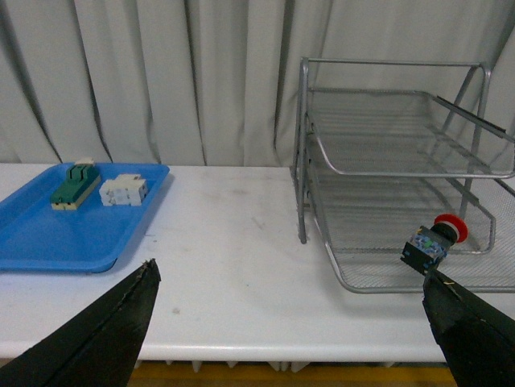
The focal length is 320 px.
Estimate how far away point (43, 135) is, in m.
0.72
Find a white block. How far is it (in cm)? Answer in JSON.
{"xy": [123, 191], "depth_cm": 60.2}
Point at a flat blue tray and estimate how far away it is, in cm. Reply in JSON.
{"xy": [73, 213], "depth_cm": 58.8}
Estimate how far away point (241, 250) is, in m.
0.51
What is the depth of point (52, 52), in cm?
61.2
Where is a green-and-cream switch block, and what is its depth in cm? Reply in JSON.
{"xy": [75, 184], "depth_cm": 62.5}
